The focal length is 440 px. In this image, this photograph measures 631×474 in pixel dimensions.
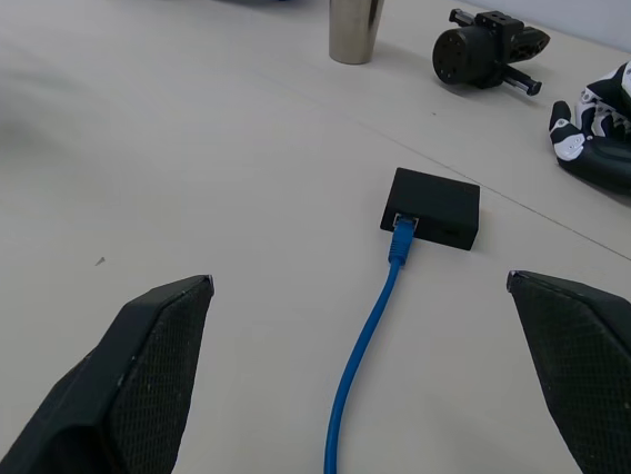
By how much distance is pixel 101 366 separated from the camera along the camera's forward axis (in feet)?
0.21

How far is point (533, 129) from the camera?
388 millimetres

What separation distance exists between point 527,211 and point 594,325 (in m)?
0.25

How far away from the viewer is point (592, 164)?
1.053 feet

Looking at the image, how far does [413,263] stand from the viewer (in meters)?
0.25

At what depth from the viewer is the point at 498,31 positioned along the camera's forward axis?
405mm

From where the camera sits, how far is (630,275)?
0.26 meters

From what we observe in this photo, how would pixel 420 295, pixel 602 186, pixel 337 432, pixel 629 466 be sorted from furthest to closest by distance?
pixel 602 186 → pixel 420 295 → pixel 337 432 → pixel 629 466

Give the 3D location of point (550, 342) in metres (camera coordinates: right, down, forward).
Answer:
(0.046, 0.020, 0.084)

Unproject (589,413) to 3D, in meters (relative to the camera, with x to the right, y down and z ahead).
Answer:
(0.046, 0.029, 0.071)

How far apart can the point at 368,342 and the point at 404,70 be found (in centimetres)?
34.2

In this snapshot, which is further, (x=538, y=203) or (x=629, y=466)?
(x=538, y=203)

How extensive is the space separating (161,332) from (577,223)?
0.999 feet

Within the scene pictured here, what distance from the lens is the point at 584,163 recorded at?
0.33 meters

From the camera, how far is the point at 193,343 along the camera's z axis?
0.293 ft

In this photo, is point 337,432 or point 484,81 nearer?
point 337,432

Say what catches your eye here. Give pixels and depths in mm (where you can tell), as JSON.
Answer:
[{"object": "blue Ethernet cable", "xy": [353, 364]}, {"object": "small black box", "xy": [434, 206], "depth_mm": 268}]

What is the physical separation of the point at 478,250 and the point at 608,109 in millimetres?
183
